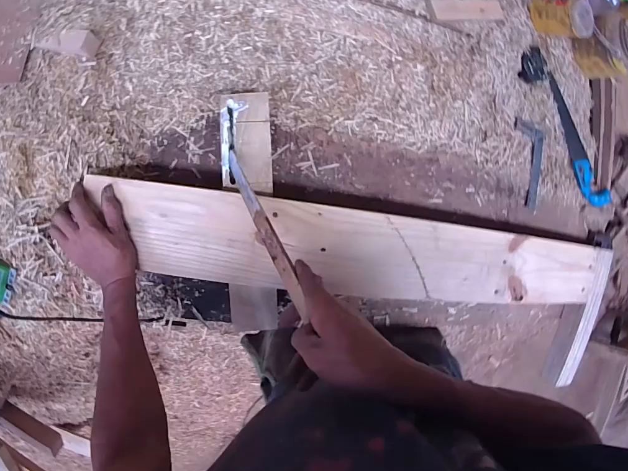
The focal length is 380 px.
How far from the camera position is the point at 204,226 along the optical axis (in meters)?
0.540

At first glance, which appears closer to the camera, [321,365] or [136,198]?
[321,365]

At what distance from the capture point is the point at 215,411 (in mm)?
1385

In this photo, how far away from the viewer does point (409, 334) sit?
29.83 inches

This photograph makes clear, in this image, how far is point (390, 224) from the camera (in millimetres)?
611

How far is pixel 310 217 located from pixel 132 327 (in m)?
0.303

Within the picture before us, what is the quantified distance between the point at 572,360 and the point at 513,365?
3.345ft

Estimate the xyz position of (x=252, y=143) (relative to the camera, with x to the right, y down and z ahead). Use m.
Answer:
(-0.093, -0.140, 0.566)

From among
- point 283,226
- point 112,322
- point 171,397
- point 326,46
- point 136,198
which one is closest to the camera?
point 112,322

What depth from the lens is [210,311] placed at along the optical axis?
0.664 m

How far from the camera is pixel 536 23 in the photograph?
675 millimetres

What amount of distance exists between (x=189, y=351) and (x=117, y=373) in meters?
0.781

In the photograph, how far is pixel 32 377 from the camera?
0.603m

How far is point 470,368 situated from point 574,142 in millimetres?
1311

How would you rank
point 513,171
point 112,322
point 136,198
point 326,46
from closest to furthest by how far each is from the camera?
point 112,322 → point 136,198 → point 326,46 → point 513,171

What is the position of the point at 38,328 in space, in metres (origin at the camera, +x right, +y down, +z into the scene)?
(-0.518, 0.189, 0.573)

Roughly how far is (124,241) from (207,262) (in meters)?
0.127

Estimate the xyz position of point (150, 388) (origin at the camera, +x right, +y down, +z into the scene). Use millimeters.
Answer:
(-195, 192, 411)

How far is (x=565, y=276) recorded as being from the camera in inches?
28.80

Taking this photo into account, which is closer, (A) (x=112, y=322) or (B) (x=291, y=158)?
(A) (x=112, y=322)

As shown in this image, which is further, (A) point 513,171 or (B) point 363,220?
(A) point 513,171

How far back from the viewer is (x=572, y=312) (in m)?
0.832

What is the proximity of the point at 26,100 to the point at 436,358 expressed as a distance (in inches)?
32.79
